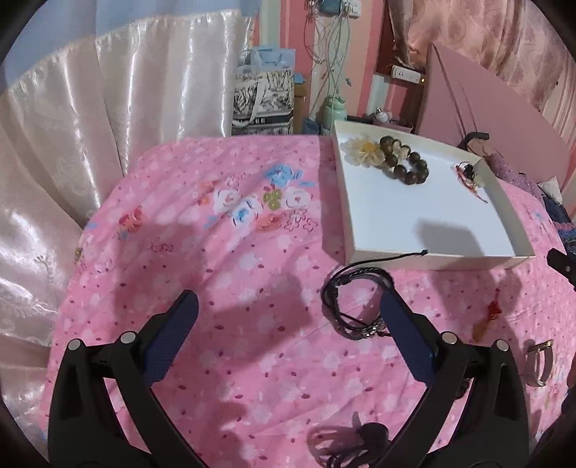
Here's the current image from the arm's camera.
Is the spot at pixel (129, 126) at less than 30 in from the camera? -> yes
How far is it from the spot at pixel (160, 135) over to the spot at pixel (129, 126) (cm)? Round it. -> 11 cm
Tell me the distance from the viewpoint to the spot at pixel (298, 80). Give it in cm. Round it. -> 70 cm
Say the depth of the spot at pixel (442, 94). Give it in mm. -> 694 mm
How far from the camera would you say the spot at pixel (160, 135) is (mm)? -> 378 mm
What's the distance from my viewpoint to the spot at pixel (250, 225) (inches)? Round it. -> 9 in
